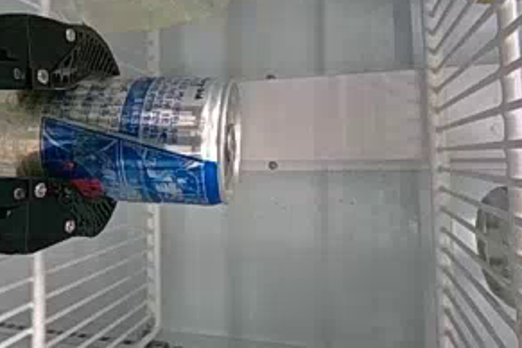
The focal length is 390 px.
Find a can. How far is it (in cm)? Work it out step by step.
Location: (133, 137)
Opposite edges: (78, 85), (78, 187)
Span in the image = 187 - 85 = 102 px
True span: about 4.0 cm
Distance from the camera = focal length * true span / span in the image = 390 * 4.0 / 102 = 15.3 cm
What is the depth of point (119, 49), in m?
0.409
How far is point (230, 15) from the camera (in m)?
0.431
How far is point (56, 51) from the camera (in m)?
0.140
